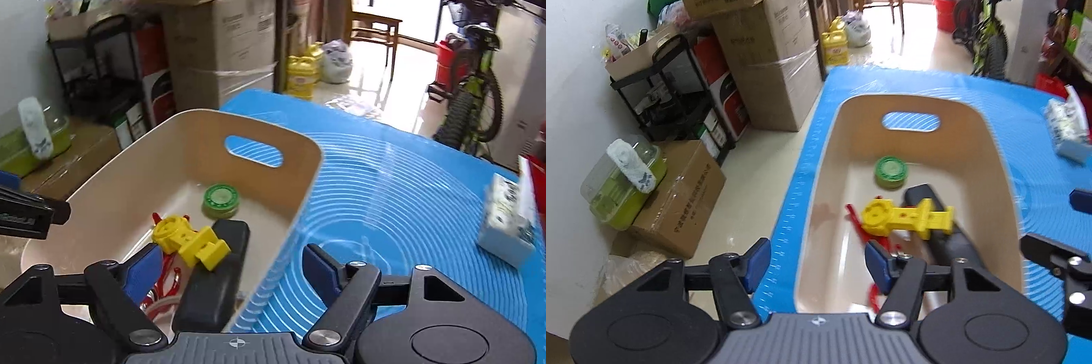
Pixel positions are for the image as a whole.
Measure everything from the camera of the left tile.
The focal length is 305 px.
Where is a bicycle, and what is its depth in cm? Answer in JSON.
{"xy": [475, 89], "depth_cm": 74.5}
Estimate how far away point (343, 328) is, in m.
0.061
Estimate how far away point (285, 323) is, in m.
0.294
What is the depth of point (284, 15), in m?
1.188
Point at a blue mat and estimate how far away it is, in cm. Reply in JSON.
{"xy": [401, 199], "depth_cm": 41.3}
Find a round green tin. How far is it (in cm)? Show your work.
Location: (221, 201)
Edges: (203, 198), (239, 206)
Apparent size = √((239 - 203)² + (206 - 198)²) = 37 px
True size ≈ 4.8 cm
Distance from the camera = focal length · true size / apparent size = 305 · 4.8 / 37 = 39.6 cm
